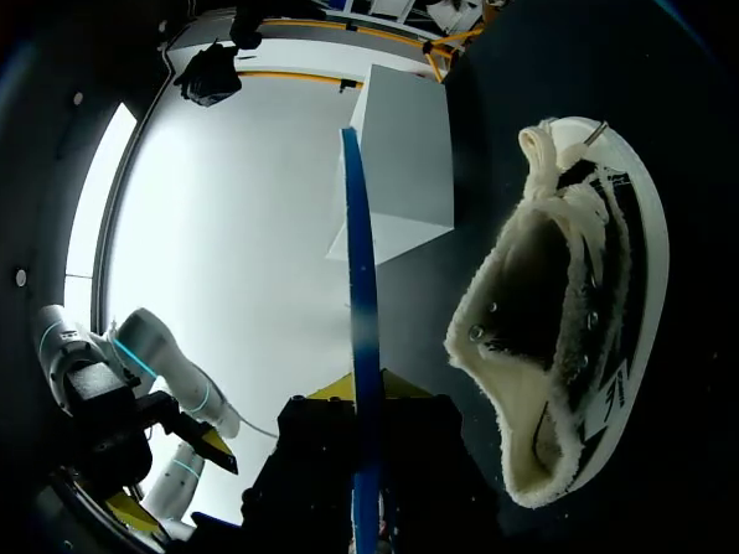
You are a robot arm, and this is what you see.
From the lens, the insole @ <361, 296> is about 9 centimetres away.
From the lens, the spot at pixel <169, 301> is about 129 centimetres away.
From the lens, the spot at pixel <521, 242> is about 12 centimetres away.
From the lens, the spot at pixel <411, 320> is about 45 centimetres away.
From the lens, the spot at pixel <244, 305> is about 140 centimetres away.
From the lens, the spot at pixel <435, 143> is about 35 centimetres away.
